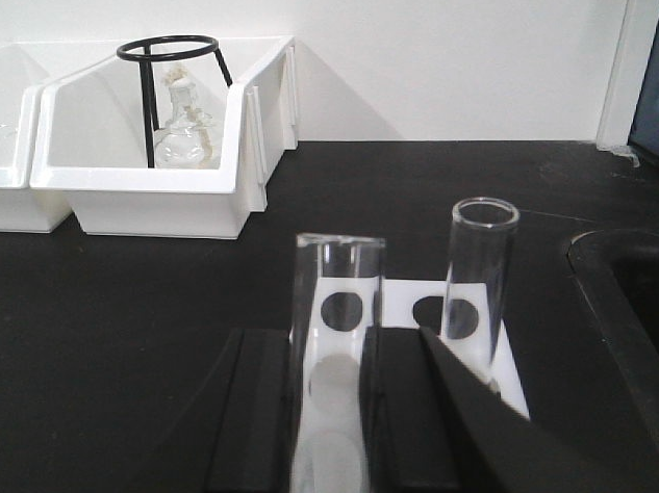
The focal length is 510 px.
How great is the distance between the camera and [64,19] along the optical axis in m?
0.544

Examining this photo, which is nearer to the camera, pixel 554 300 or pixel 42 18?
pixel 554 300

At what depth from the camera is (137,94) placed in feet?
1.646

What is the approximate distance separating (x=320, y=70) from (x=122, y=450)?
41.4 cm

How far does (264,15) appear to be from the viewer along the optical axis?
1.694 ft

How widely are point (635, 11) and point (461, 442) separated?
0.525 metres

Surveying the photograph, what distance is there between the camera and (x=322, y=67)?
1.761 feet

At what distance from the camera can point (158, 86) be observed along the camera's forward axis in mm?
433

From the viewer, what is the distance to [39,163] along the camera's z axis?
37.8 centimetres

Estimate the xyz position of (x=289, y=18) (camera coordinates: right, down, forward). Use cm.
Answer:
(-4.0, -23.0, 51.5)

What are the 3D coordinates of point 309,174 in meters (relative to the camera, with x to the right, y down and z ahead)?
(-0.019, -0.071, 0.504)

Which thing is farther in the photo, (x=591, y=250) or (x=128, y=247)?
(x=128, y=247)

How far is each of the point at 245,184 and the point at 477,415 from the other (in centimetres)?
34.2

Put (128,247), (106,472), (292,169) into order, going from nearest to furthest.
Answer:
(106,472) < (128,247) < (292,169)

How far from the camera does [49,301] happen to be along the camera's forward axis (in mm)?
351

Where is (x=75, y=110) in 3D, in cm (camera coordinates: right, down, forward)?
(-20.1, -10.8, 41.0)

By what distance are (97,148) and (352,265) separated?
1.307ft

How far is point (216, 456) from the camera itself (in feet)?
0.239

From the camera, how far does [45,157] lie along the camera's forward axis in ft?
1.242

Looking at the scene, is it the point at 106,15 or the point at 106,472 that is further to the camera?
the point at 106,15

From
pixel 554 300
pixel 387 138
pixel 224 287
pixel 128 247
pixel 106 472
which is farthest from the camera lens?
pixel 387 138

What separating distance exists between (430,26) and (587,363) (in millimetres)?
357

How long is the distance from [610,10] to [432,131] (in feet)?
0.636
